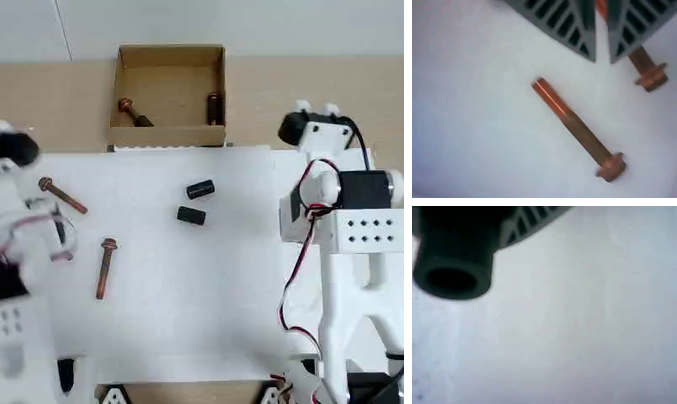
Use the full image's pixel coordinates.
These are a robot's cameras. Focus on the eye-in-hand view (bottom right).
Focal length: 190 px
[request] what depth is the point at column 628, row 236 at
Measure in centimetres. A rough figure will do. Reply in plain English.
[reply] Along the camera's viewing axis, the point at column 628, row 236 is 21 centimetres out.
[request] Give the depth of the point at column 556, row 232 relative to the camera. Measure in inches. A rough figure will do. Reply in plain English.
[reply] The point at column 556, row 232 is at a depth of 9 inches.
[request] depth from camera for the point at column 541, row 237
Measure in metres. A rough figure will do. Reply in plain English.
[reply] From the lens, the point at column 541, row 237 is about 0.22 metres away.
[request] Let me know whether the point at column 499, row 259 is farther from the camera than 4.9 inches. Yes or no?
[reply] Yes
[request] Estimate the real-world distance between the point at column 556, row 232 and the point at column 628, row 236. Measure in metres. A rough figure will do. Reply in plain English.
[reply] The point at column 556, row 232 and the point at column 628, row 236 sit about 0.08 metres from each other.
